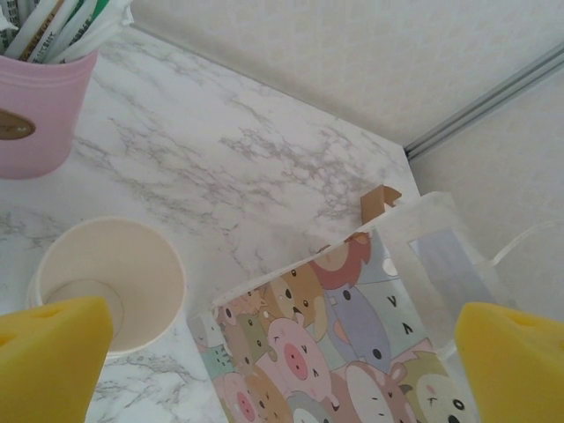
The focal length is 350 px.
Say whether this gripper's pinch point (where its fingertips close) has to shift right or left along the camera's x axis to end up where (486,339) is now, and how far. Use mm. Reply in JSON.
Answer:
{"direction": "right", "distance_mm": 49}

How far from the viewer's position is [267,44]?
60.8 cm

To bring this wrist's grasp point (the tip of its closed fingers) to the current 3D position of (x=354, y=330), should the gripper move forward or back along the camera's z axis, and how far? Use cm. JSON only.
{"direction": "forward", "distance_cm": 10.8}

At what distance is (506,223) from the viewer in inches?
29.80

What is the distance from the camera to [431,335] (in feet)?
0.58

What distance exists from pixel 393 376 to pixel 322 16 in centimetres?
56.3

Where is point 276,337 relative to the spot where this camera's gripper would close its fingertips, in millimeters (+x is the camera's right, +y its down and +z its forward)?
(-4, 68, 166)

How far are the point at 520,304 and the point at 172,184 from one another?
0.73 m

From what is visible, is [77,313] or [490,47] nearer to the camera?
[77,313]

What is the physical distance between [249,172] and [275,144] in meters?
0.10

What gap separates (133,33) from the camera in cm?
51.2

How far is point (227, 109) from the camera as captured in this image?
1.851 feet

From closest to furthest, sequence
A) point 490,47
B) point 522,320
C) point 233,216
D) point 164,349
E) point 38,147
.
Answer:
point 522,320 → point 38,147 → point 164,349 → point 233,216 → point 490,47

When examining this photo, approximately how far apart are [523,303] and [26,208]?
0.86 metres

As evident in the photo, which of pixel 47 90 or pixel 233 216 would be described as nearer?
pixel 47 90

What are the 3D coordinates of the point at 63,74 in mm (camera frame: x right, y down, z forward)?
(-157, -98, 247)

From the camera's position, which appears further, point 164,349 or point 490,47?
point 490,47

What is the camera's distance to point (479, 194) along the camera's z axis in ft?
2.67

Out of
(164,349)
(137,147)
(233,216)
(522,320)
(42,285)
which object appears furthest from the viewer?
(233,216)

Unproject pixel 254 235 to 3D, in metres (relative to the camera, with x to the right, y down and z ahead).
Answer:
(-0.037, 0.036, 0.481)

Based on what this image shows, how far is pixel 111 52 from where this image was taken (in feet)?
1.55

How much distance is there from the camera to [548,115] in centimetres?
72.6

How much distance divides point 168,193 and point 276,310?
0.24 m

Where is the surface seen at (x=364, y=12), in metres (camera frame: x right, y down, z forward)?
(0.140, -0.331, 0.574)

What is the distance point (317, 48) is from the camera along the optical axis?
62.7cm

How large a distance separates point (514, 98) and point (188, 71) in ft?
2.37

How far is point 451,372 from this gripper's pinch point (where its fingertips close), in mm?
118
